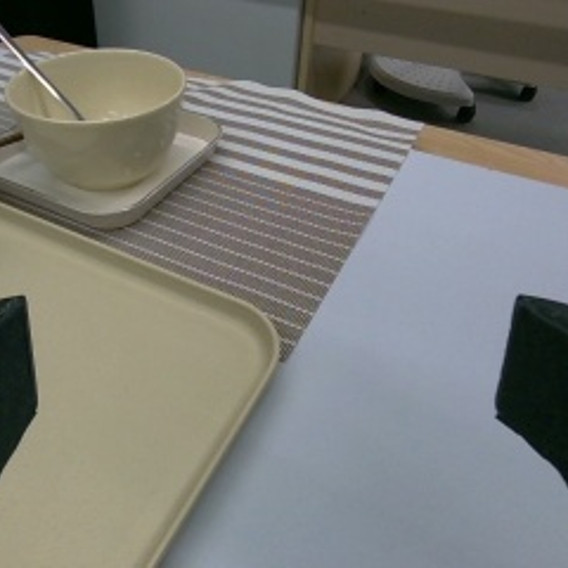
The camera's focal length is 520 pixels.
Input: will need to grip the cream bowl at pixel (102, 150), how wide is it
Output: 0.099 meters
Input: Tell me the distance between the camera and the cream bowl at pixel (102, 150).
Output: 0.325 meters
